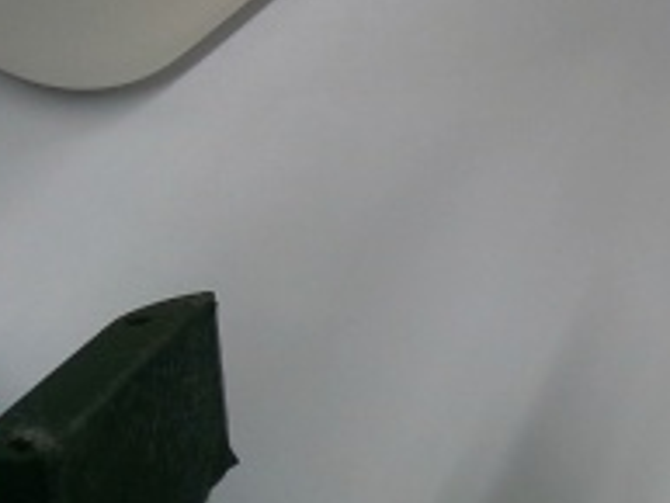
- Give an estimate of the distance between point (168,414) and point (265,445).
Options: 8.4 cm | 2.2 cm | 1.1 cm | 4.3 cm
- 8.4 cm
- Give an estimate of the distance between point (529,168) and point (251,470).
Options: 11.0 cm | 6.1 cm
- 11.0 cm
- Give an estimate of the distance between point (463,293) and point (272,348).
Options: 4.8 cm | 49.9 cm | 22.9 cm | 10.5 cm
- 4.8 cm
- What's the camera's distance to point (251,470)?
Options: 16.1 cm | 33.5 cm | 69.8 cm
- 16.1 cm
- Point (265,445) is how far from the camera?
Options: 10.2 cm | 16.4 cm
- 16.4 cm
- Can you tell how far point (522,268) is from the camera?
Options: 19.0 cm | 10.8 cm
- 19.0 cm
